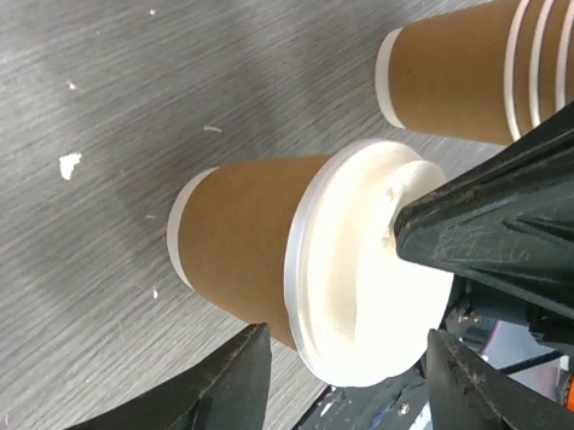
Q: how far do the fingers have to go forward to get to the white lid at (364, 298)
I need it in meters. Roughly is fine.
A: 0.02
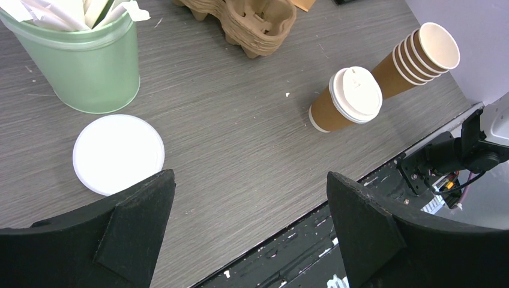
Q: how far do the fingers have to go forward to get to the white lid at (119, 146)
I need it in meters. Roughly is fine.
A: 0.10
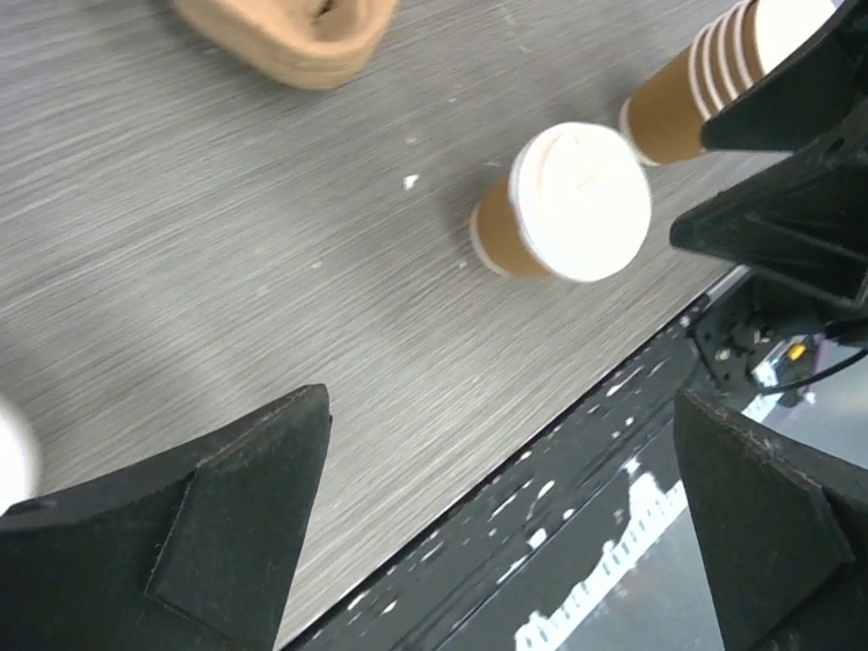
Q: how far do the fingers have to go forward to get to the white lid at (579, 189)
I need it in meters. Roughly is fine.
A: 0.18
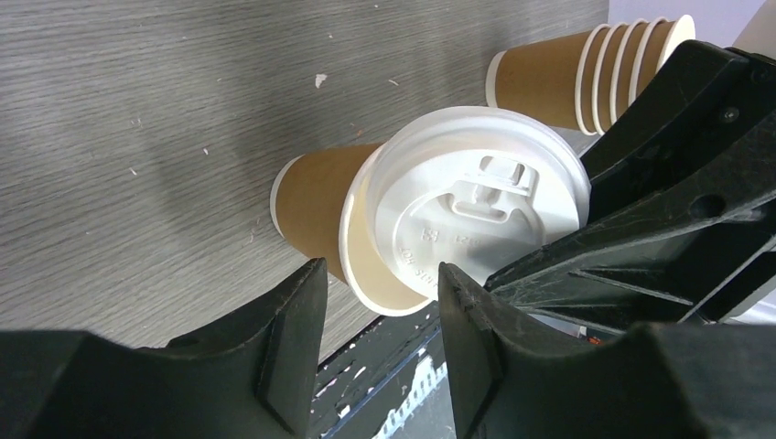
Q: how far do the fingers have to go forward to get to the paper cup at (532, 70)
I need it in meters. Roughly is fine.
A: 0.23
